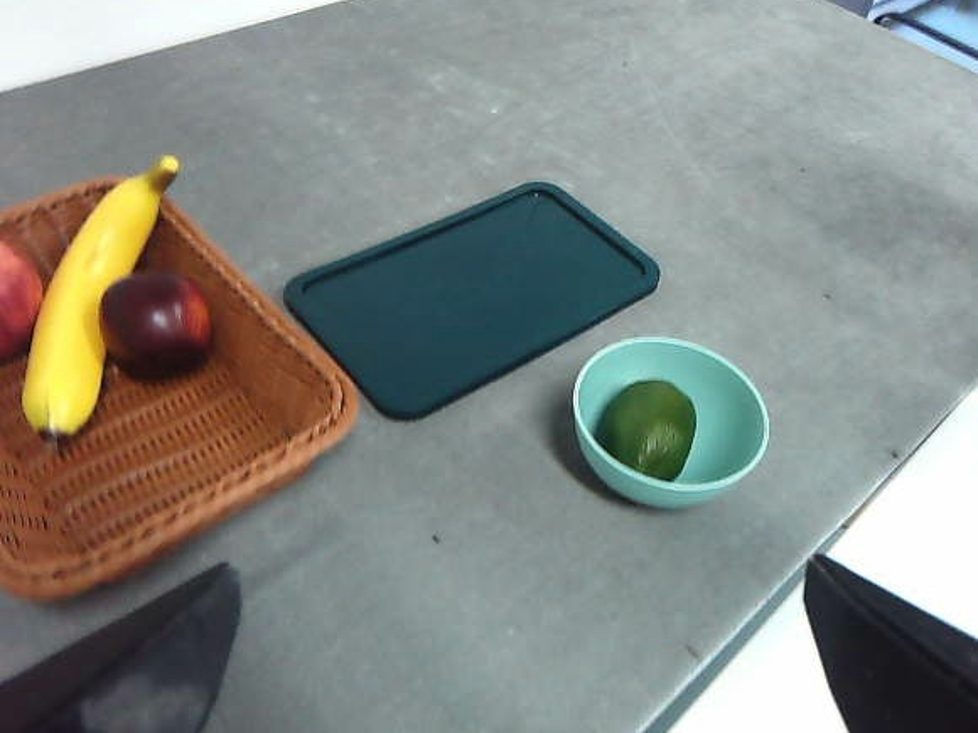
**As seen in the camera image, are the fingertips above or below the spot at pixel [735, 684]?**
Above.

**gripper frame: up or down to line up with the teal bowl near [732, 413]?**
down

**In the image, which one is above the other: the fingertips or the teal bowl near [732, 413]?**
The teal bowl near [732, 413].

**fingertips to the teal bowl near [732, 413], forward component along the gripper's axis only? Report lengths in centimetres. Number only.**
35.8

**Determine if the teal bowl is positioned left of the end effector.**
No.

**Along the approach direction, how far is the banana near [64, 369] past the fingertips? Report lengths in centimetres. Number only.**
32.1

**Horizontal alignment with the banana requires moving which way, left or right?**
left

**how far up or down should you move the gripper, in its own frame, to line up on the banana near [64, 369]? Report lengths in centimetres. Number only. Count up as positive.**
-7.2

